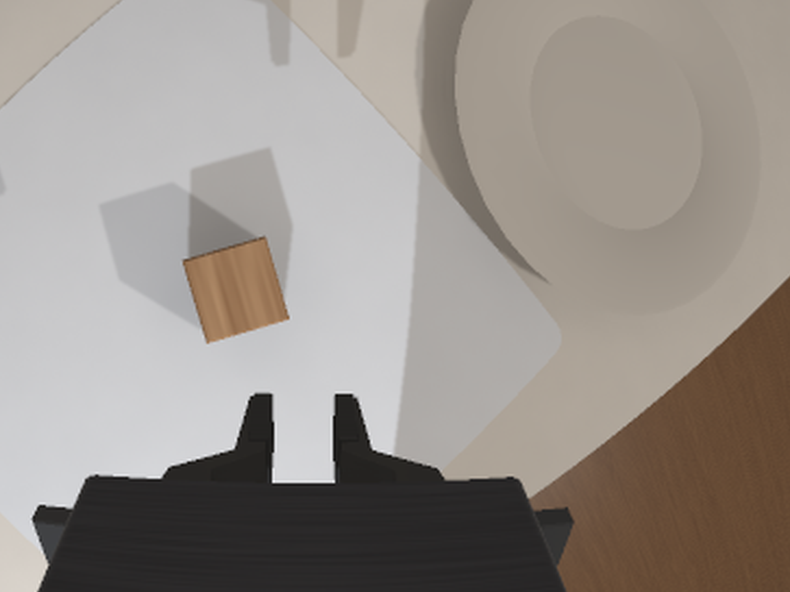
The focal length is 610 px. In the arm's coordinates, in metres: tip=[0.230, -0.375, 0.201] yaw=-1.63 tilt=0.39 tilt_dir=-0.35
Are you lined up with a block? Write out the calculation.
Block: at (236, 290)
Going straight down, the gripper lands at: (274, 361)
Gap right in the picture ≈ -0.018 m
Gap up in the picture ≈ 0.035 m
Picture right, in the arm's axes = (cos(yaw), sin(yaw)) = (cos(-1.63), sin(-1.63)) = (-0.059, -0.998)
Picture up, in the arm's axes = (-sin(yaw), cos(yaw)) = (0.998, -0.059)
Move = gap right · picture right + gap up · picture up = -0.018 · (-0.059, -0.998) + 0.035 · (0.998, -0.059) = (0.036, 0.016) m
Target = tip + move = (0.230, -0.375) + (0.036, 0.016) = (0.266, -0.359) m
Length of the move = √(0.036² + 0.016²) = 0.039 m
Lined up (within 0.02 m)? 0.039 ≥ 0.02, so no
